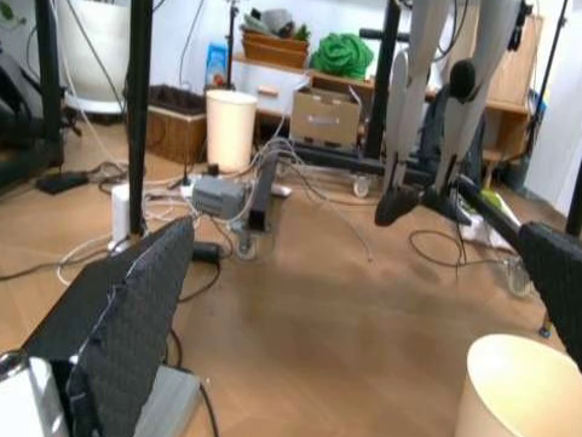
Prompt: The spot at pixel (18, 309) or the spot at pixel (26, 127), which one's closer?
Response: the spot at pixel (18, 309)

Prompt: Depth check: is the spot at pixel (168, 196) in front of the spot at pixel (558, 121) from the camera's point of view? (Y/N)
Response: Y

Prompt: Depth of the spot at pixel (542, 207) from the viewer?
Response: 2.25 m

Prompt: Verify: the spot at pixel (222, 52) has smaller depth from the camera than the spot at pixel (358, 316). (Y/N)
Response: N

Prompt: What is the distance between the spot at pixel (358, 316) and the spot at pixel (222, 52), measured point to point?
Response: 1.70 m

